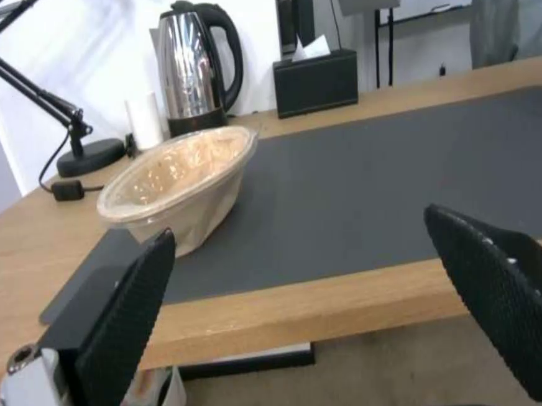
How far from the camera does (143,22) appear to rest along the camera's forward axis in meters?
0.795

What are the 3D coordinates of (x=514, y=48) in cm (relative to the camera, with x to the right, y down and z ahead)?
(80.5, -38.5, 98.4)

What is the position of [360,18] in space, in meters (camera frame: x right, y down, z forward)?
(0.797, -1.234, 2.678)

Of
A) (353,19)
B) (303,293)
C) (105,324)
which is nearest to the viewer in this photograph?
(105,324)

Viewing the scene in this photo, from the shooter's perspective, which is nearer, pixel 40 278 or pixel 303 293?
pixel 303 293

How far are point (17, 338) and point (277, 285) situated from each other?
0.769ft

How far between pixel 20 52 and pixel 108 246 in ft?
2.425

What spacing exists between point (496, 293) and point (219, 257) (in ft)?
0.823

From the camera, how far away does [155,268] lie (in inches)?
3.82

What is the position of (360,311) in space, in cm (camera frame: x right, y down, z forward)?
(6.6, 6.0, 22.3)

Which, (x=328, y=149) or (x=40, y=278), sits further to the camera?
(x=328, y=149)

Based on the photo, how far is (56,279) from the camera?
336mm

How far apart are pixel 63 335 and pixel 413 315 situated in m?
0.221

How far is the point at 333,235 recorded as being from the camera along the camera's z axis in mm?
304

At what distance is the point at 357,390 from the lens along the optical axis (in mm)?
1013

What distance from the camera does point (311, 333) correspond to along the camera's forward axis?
0.226 meters

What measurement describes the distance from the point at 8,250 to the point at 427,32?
10.302ft

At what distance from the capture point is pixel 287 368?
1116 mm

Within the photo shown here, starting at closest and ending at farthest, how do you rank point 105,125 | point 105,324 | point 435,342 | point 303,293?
point 105,324, point 303,293, point 105,125, point 435,342

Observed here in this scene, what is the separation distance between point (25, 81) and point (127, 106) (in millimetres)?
212

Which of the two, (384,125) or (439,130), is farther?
(384,125)

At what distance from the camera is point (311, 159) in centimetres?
48.5

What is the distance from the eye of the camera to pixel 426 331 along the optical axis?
116.6 cm
